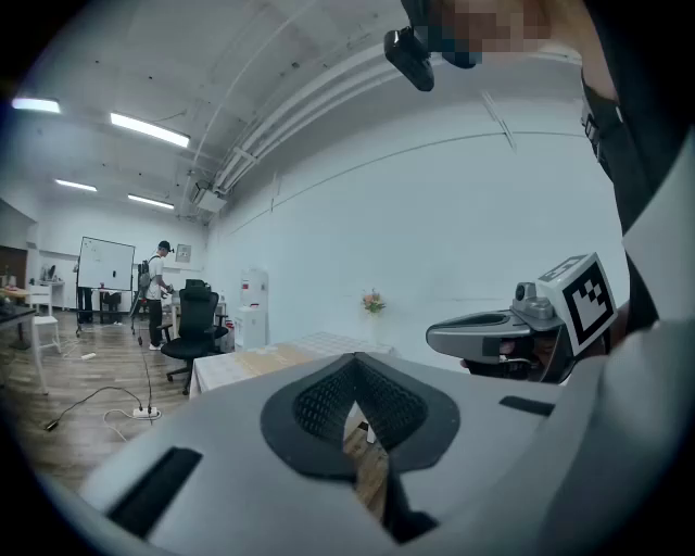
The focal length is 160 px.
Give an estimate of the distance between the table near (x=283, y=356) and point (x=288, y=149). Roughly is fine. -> around 266 centimetres
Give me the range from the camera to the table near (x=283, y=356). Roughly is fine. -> around 76 centimetres
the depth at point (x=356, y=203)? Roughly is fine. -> around 124 centimetres
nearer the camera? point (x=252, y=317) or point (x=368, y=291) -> point (x=368, y=291)
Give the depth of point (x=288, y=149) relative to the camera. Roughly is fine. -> around 200 centimetres
